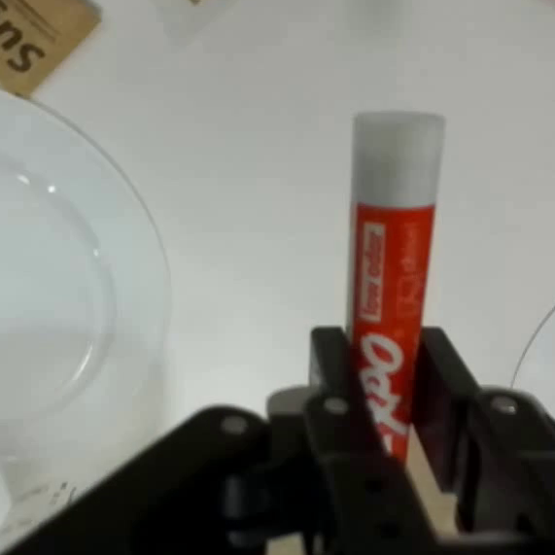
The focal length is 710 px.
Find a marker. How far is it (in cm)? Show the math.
Pixel: (393, 269)
Edges: (351, 282), (426, 288)
Span in the image = sqrt((426 - 351)**2 + (288 - 282)**2) = 75 px
Actual span ~ 1.5 cm
Depth = focal length * actual span / span in the image = 710 * 1.5 / 75 = 14.2 cm
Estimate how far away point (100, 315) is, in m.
0.315
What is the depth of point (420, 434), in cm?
16.2
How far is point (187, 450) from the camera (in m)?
0.112
